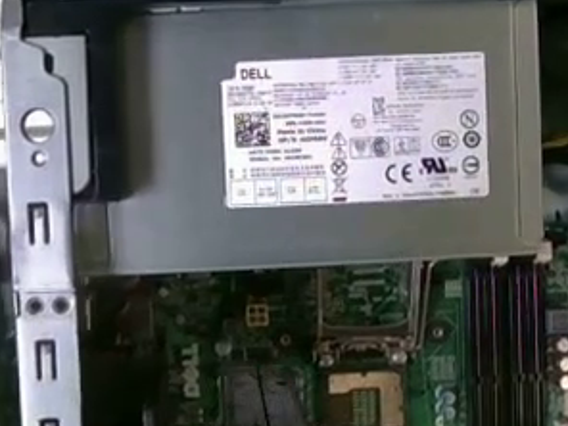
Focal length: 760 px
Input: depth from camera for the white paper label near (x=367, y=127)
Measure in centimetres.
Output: About 22.3 centimetres
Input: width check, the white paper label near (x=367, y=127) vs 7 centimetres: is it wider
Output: No
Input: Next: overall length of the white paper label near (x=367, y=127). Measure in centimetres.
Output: About 7.7 centimetres
